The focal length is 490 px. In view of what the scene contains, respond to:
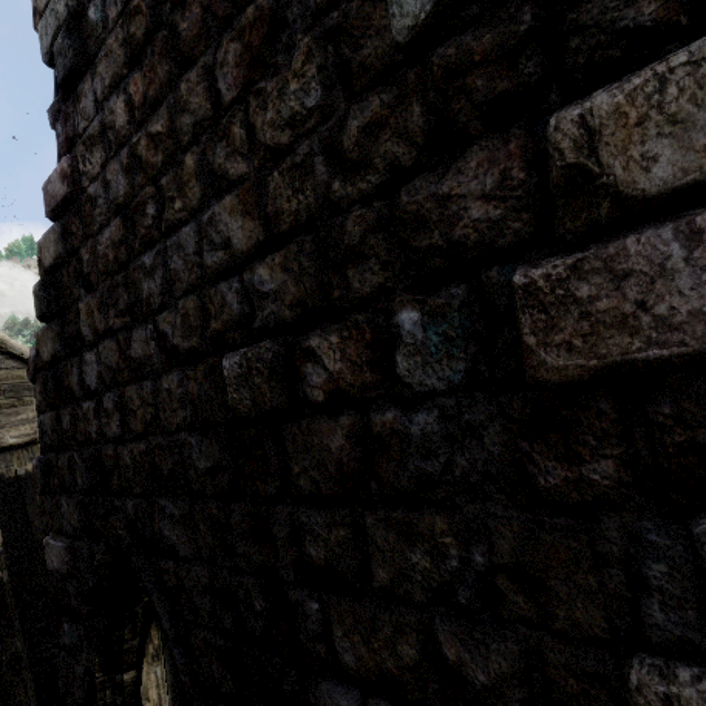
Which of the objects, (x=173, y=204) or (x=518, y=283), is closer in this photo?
(x=518, y=283)

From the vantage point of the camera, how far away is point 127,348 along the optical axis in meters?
3.58

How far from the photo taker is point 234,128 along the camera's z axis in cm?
270

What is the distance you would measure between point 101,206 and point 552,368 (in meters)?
3.64

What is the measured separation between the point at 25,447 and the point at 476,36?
11435mm

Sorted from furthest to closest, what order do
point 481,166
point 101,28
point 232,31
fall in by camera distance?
point 101,28
point 232,31
point 481,166

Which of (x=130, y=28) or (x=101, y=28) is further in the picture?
(x=101, y=28)

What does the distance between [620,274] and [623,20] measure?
2.30 ft

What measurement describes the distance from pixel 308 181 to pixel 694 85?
1.44 m

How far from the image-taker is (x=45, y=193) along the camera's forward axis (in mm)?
4534

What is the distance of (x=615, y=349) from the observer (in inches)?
55.8

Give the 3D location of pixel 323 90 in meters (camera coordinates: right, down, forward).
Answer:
(-0.13, -1.13, 2.27)

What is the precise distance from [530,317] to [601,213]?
330 mm

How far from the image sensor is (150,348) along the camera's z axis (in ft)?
11.0

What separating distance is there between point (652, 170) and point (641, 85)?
0.23 metres

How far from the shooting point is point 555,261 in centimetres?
154

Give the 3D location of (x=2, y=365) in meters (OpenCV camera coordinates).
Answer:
(-7.34, 0.29, 9.99)

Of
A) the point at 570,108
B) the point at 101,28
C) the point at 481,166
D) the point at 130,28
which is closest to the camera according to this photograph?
the point at 570,108

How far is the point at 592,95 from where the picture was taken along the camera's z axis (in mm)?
1510

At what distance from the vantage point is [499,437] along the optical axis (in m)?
1.69

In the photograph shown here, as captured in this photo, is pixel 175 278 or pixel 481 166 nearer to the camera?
pixel 481 166

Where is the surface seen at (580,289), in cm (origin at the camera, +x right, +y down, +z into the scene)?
(65, -17, 148)

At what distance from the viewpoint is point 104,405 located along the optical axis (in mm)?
3879
